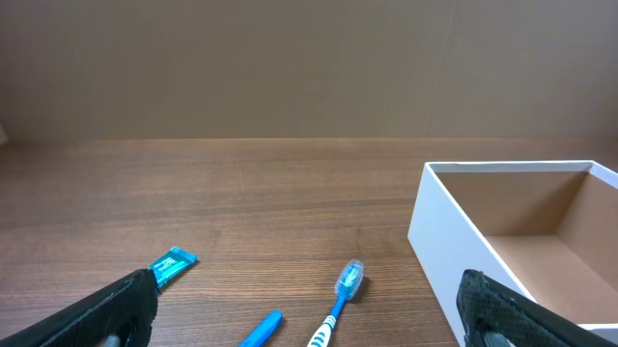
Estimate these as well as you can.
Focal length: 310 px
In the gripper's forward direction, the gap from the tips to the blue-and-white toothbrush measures 149 mm.
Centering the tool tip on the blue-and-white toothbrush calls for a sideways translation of 39 mm right.
